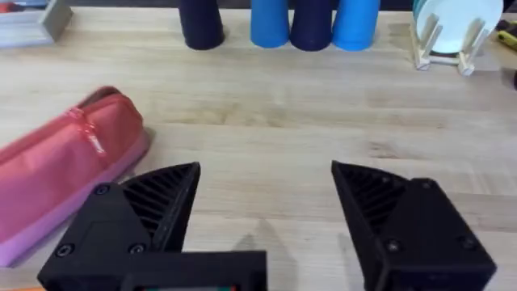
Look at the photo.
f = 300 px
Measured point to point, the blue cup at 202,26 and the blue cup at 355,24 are twenty-six centimetres apart.
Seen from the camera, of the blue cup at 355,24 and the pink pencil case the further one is the blue cup.
